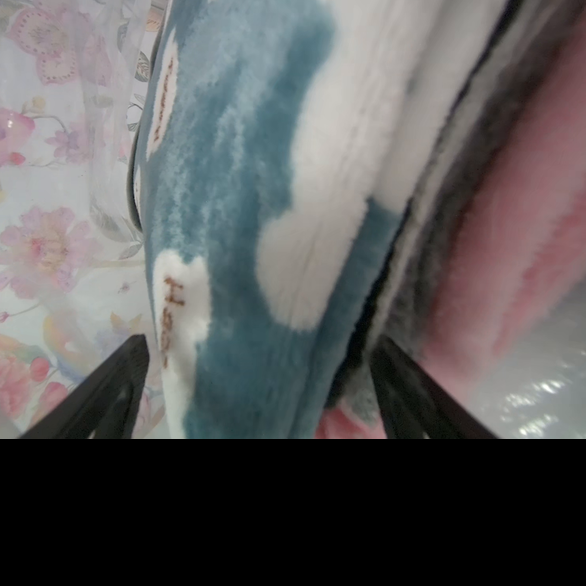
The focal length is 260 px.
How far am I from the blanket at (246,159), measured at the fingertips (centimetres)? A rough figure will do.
7 cm
